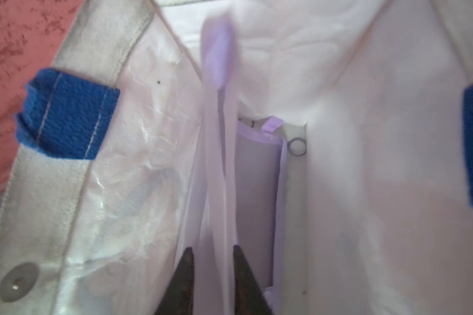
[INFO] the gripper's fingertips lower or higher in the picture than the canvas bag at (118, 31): lower
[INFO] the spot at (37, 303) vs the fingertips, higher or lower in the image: lower
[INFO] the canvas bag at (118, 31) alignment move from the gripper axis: 4.8 centimeters to the left, 9.1 centimeters up
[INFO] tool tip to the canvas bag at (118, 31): 11.6 centimeters
